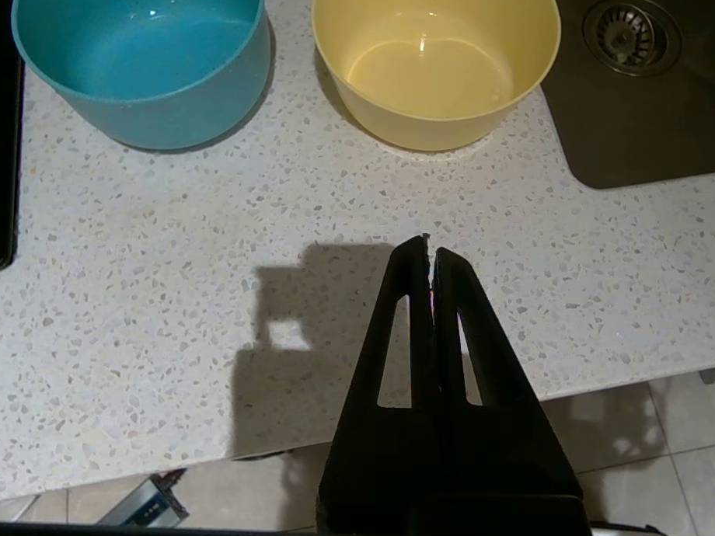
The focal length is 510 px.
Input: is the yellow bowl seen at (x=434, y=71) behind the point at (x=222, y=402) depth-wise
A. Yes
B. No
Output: A
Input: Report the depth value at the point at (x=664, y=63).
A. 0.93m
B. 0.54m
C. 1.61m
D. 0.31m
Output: D
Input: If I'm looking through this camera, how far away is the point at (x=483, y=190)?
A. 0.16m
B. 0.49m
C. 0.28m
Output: C
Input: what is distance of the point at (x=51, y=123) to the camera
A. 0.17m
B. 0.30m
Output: B
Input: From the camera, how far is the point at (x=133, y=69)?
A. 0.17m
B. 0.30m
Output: B
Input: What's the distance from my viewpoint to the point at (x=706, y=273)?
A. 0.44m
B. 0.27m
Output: B
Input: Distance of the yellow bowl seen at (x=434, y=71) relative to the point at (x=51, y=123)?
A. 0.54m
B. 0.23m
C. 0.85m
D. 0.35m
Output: B
